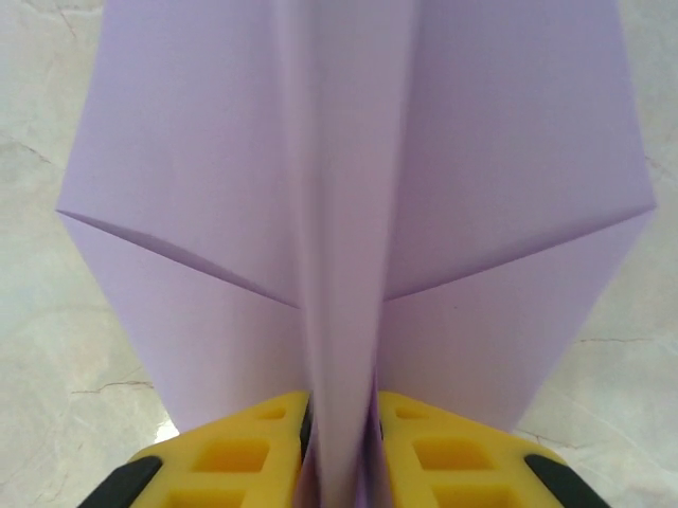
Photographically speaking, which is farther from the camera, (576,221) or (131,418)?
(131,418)

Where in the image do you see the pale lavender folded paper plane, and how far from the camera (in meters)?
(212, 191), 0.091 meters

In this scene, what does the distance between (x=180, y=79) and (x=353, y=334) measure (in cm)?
6.6

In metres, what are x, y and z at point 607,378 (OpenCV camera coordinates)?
(0.059, 0.027, 0.089)

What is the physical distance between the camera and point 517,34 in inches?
2.83

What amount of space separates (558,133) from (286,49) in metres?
0.054

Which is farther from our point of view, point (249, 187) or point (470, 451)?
point (249, 187)

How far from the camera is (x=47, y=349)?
0.324 feet

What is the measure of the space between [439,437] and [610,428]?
0.161 feet

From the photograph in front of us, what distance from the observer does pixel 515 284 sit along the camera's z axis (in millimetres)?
83

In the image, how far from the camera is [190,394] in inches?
3.93

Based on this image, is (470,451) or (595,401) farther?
(595,401)

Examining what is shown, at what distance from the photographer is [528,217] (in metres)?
0.080

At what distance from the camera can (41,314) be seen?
0.097 m

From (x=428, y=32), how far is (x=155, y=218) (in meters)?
0.068

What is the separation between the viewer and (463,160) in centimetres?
7.8

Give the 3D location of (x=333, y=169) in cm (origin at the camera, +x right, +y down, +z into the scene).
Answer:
(0.0, -1.7, 8.4)

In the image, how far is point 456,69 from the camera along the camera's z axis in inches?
2.91
